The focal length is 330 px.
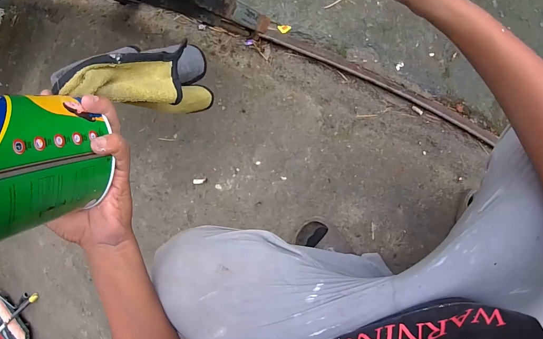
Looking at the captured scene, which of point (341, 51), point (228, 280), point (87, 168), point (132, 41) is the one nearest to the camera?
point (87, 168)

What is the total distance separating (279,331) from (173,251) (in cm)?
14.4

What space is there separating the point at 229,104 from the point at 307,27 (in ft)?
0.822

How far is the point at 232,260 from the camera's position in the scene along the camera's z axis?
1.095 ft

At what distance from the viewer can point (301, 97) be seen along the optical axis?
688 mm

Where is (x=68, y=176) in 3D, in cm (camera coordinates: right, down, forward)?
(-13.5, 0.3, 18.7)

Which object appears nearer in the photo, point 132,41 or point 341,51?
point 341,51

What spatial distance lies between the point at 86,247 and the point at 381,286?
32.4 centimetres

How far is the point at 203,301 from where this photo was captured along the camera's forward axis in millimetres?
308

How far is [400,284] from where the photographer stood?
34.3 cm

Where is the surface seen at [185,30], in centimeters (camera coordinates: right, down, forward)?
(-21.5, -35.4, 74.8)

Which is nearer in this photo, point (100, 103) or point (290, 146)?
point (100, 103)

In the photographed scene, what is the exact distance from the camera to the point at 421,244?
24.70 inches

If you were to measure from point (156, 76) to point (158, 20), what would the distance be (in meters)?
0.592

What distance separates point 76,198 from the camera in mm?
204

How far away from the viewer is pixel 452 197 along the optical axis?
0.616m

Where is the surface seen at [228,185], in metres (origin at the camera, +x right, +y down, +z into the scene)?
(-0.096, 0.035, 0.720)

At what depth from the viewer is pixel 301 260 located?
0.377 metres

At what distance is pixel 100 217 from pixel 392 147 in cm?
56.5

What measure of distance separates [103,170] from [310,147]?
0.503 metres

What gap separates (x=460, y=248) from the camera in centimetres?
31.0

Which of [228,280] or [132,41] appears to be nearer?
[228,280]

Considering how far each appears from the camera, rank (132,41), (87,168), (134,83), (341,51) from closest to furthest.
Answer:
(87,168)
(134,83)
(341,51)
(132,41)
